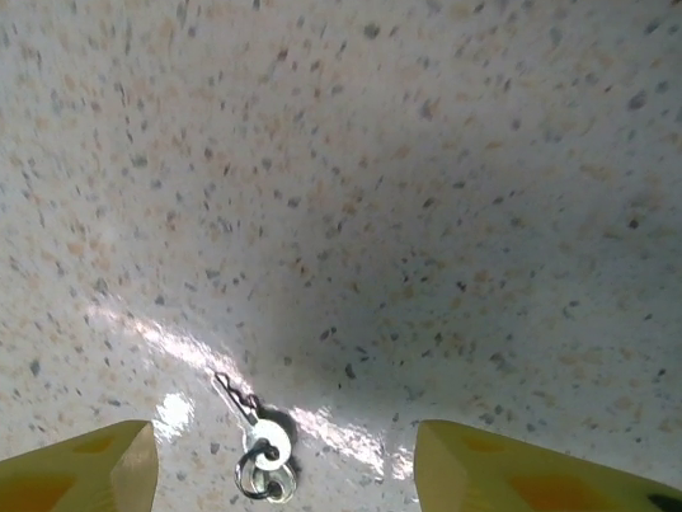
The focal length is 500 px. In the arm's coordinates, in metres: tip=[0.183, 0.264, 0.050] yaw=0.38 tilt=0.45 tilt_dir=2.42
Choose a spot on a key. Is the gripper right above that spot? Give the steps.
Key: at (245, 407)
Spot straight below the gripper: (317, 378)
Gap right in the image ≈ -0.021 m
Gap up in the image ≈ -0.009 m
Image right, in the arm's axes = (cos(yaw), sin(yaw)) = (cos(0.38), sin(0.38)) = (0.929, 0.371)
Image up, in the arm's axes = (-sin(yaw), cos(yaw)) = (-0.371, 0.929)
Move = gap right × image right + gap up × image up = -0.021 × (0.929, 0.371) + (-0.009) × (-0.371, 0.929) = (-0.016, -0.016) m
Goal = tip + move = (0.183, 0.264) + (-0.016, -0.016) = (0.167, 0.248) m
Length of the move = √((-0.016)² + (-0.016)²) = 0.023 m
Lined up (within 0.02 m)? 0.023 ≥ 0.02, so no
